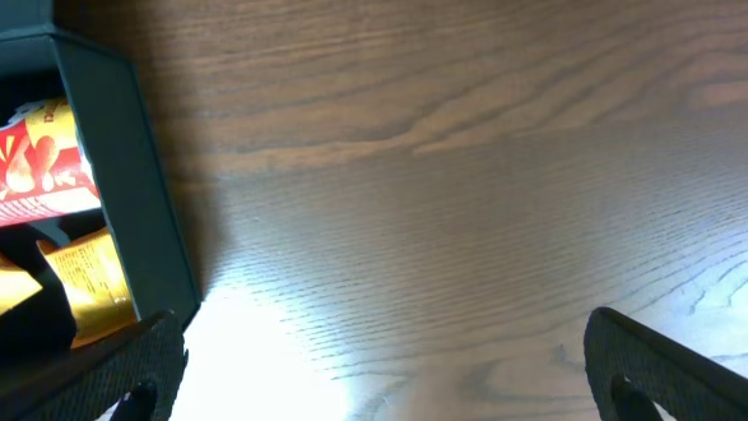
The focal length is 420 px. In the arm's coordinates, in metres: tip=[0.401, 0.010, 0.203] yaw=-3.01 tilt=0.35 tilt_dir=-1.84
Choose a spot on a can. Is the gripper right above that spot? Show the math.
Can: at (33, 184)
Going straight down, the gripper lands at: (338, 205)
Error right in the image ≈ -0.151 m
Error up in the image ≈ 0.025 m
Image right, in the arm's axes = (cos(yaw), sin(yaw)) = (cos(-3.01), sin(-3.01)) = (-0.991, -0.131)
Image up, in the arm's axes = (-sin(yaw), cos(yaw)) = (0.131, -0.991)
Move = error right · image right + error up · image up = -0.151 · (-0.991, -0.131) + 0.025 · (0.131, -0.991) = (0.153, -0.005) m
Target = tip + move = (0.401, 0.010) + (0.153, -0.005) = (0.554, 0.005) m
Length of the move = √(0.153² + (-0.005)²) = 0.153 m
Lined up (within 0.02 m)? 0.153 ≥ 0.02, so no
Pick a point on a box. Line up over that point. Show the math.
Box: at (37, 63)
Going straight down, the gripper lands at: (338, 205)
Error right in the image ≈ -0.167 m
Error up in the image ≈ 0.089 m
Image right, in the arm's axes = (cos(yaw), sin(yaw)) = (cos(-3.01), sin(-3.01)) = (-0.991, -0.131)
Image up, in the arm's axes = (-sin(yaw), cos(yaw)) = (0.131, -0.991)
Move = error right · image right + error up · image up = -0.167 · (-0.991, -0.131) + 0.089 · (0.131, -0.991) = (0.177, -0.066) m
Target = tip + move = (0.401, 0.010) + (0.177, -0.066) = (0.578, -0.056) m
Length of the move = √(0.177² + (-0.066)²) = 0.189 m
Lined up before moving (within 0.02 m)? 0.189 ≥ 0.02, so no
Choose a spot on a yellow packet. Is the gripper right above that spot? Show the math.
Yellow packet: at (84, 263)
Going straight down, the gripper lands at: (338, 205)
Error right in the image ≈ -0.150 m
Error up in the image ≈ -0.025 m
Image right, in the arm's axes = (cos(yaw), sin(yaw)) = (cos(-3.01), sin(-3.01)) = (-0.991, -0.131)
Image up, in the arm's axes = (-sin(yaw), cos(yaw)) = (0.131, -0.991)
Move = error right · image right + error up · image up = -0.150 · (-0.991, -0.131) + (-0.025) · (0.131, -0.991) = (0.145, 0.044) m
Target = tip + move = (0.401, 0.010) + (0.145, 0.044) = (0.546, 0.054) m
Length of the move = √(0.145² + 0.044²) = 0.152 m
Lined up (within 0.02 m)? 0.152 ≥ 0.02, so no
